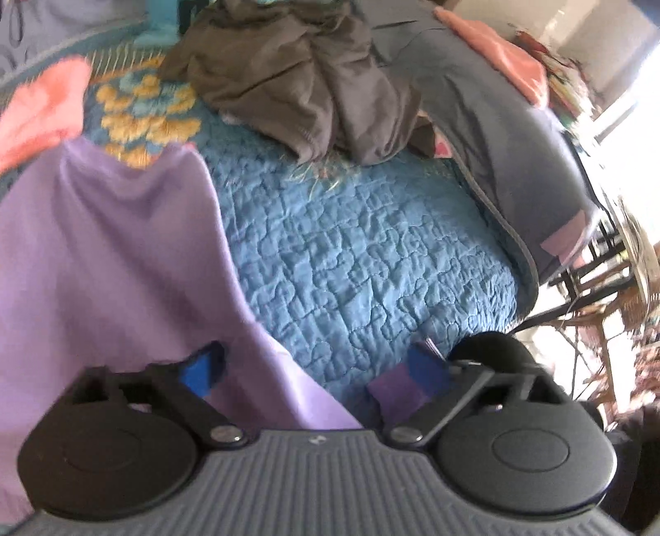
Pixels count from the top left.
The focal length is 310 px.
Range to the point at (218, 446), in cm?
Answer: 5.5 centimeters
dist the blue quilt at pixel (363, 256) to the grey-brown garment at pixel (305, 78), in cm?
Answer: 20.0 centimeters
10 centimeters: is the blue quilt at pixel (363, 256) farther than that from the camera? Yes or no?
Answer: yes
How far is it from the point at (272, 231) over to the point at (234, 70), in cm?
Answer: 19.3 centimeters
